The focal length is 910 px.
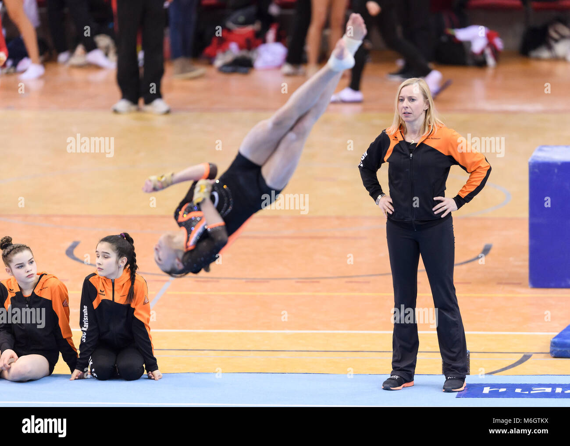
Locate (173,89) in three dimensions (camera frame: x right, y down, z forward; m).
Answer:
(-1.68, -2.02, 13.80)

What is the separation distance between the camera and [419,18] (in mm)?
13211

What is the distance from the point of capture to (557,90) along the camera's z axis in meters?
13.4

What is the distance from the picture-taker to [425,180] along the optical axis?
4.66 metres

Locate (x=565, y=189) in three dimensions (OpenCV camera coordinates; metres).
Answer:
(2.02, -0.25, 6.60)

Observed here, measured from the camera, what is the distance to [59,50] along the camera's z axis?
15.8m

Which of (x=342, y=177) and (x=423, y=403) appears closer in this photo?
(x=423, y=403)

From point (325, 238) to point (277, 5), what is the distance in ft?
29.4

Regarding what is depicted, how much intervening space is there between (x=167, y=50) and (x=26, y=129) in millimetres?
4952

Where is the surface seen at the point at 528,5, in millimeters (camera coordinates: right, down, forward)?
(4228, -3772, 15883)

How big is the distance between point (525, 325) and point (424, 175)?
1.90 m

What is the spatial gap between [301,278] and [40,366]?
248 cm

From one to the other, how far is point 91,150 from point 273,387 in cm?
652

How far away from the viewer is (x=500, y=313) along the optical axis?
631 centimetres

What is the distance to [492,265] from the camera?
7.25 metres

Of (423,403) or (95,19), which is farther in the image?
(95,19)

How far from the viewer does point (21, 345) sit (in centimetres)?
516

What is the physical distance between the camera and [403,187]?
15.4ft

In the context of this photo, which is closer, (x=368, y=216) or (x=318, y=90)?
(x=318, y=90)

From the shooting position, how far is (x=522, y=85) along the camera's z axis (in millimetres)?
13820

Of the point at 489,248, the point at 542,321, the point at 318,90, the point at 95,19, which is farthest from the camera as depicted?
the point at 95,19

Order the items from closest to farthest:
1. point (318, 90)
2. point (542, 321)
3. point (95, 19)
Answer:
point (318, 90), point (542, 321), point (95, 19)

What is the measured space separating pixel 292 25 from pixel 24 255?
994 cm
